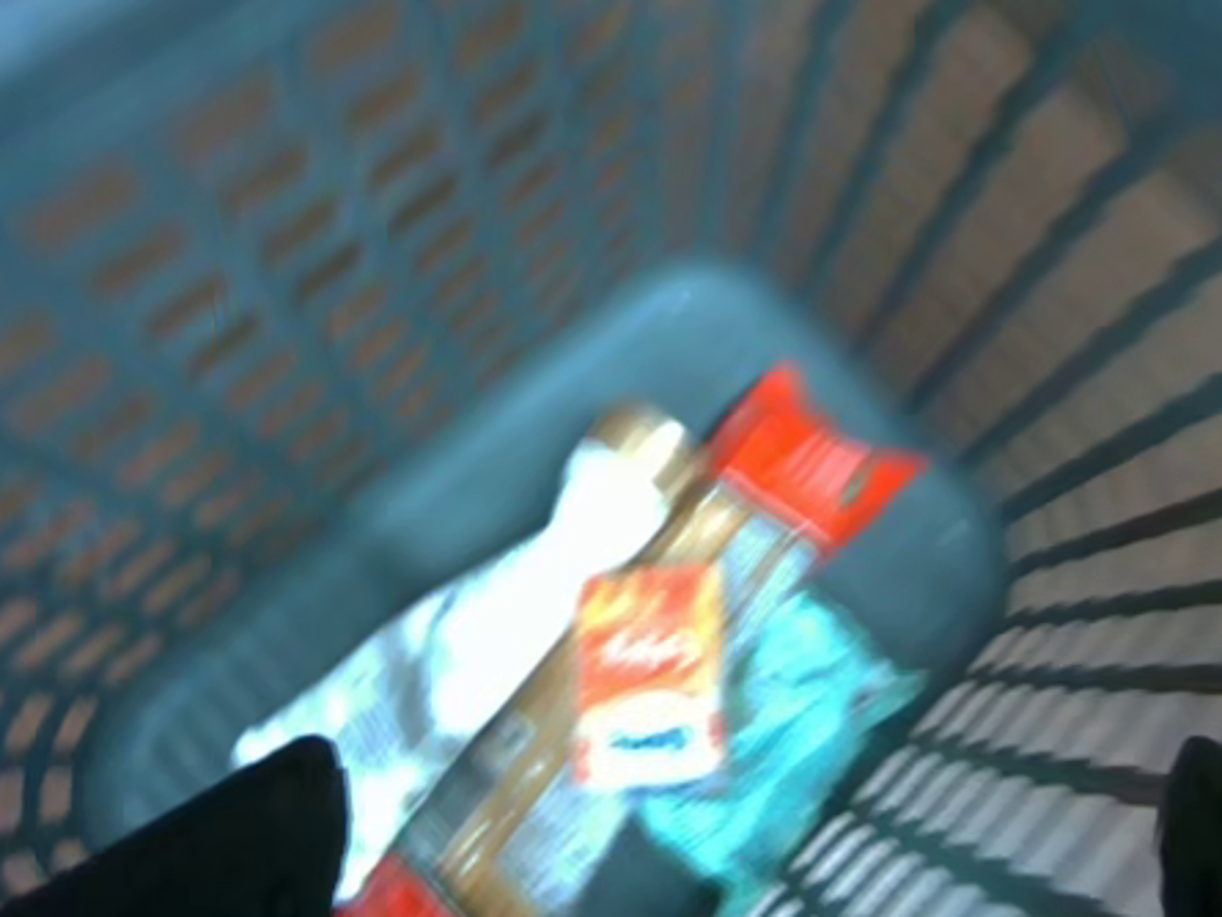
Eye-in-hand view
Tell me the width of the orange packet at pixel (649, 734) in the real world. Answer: 53 millimeters
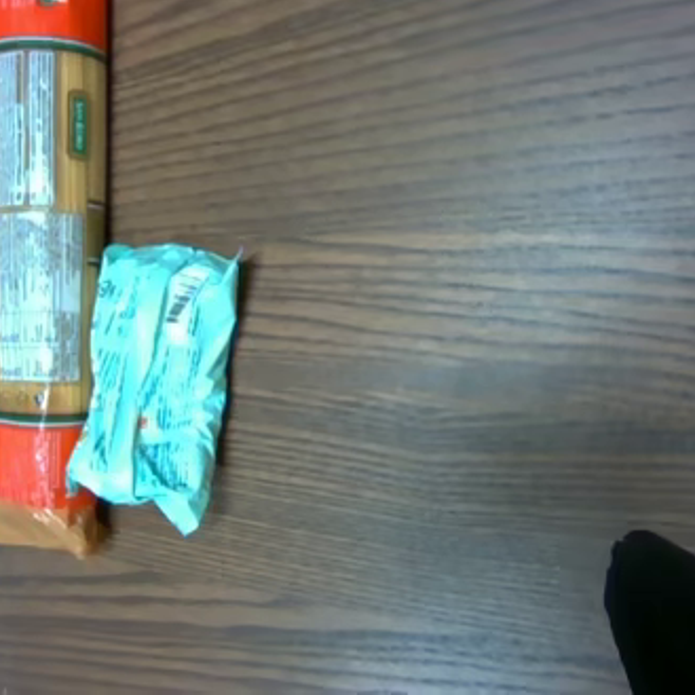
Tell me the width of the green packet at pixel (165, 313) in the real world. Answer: 61 millimeters
